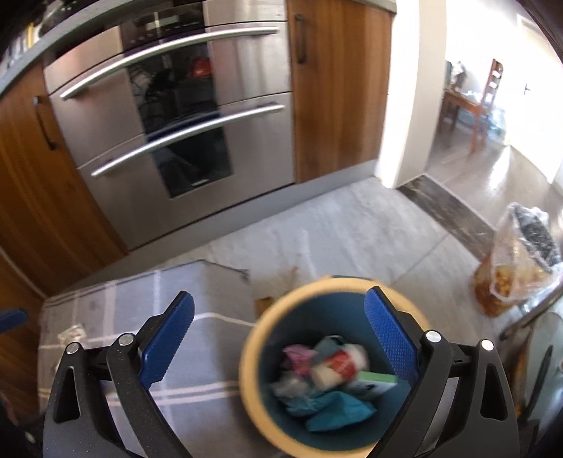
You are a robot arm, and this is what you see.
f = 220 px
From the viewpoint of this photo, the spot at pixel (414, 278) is twenty-two inches away.
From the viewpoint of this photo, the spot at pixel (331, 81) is twenty-one inches away.
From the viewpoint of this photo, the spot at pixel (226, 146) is twenty-one inches away.
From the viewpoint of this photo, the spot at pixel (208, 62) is fourteen inches away.
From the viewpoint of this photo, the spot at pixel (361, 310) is twelve inches away.
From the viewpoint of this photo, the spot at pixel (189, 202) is twenty-three inches away.
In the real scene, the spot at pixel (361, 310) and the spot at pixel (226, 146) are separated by nineteen inches, point to point.
